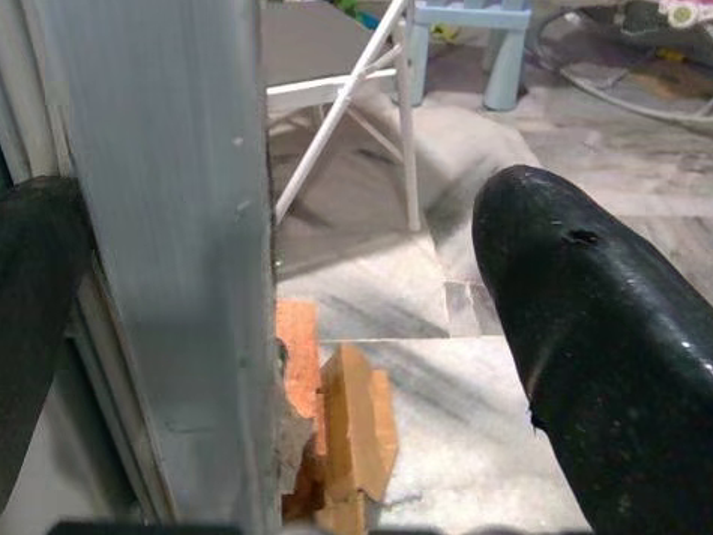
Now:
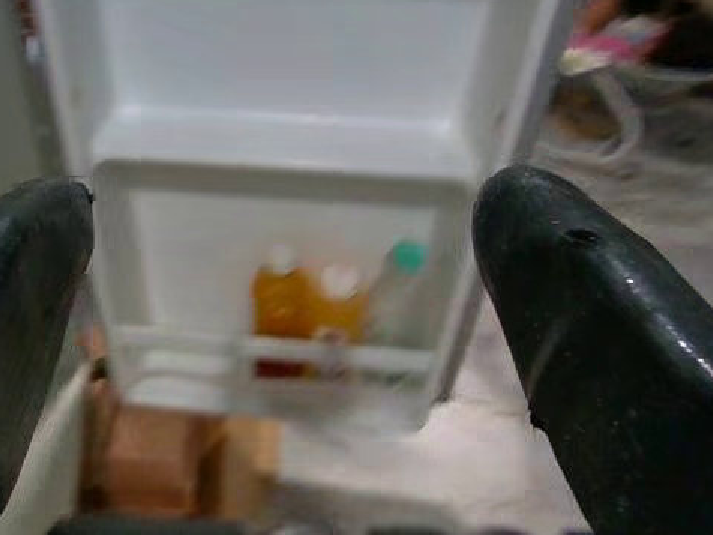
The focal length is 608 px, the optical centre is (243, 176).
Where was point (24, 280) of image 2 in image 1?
on the gripper
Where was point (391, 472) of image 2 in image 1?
[512, 444]
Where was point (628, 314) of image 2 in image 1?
on the gripper
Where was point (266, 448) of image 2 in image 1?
[381, 416]
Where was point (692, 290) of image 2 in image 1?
on the gripper
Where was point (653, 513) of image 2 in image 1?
on the gripper
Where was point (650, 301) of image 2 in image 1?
on the gripper
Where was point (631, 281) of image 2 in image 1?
on the gripper
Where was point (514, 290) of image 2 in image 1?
on the gripper
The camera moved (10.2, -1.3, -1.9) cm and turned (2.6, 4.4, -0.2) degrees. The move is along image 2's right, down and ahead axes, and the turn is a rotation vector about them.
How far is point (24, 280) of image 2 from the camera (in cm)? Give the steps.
Same point in image 1: it moves with the camera, so can't triangulate
Depth ≈ 7.4 cm
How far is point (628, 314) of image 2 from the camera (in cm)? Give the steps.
Same point in image 1: it moves with the camera, so can't triangulate
Depth ≈ 6.4 cm
